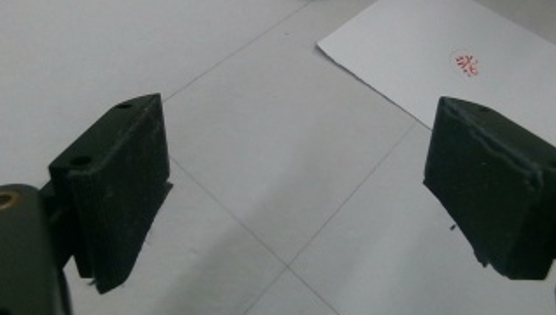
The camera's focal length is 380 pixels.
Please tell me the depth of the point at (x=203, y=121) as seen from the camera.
About 0.172 meters.
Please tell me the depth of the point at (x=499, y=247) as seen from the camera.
About 0.081 meters.
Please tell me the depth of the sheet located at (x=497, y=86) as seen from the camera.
About 0.199 meters.
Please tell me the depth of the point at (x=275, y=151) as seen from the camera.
About 0.167 meters.
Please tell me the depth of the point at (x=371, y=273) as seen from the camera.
About 0.143 meters.
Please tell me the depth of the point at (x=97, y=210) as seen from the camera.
About 0.073 meters.
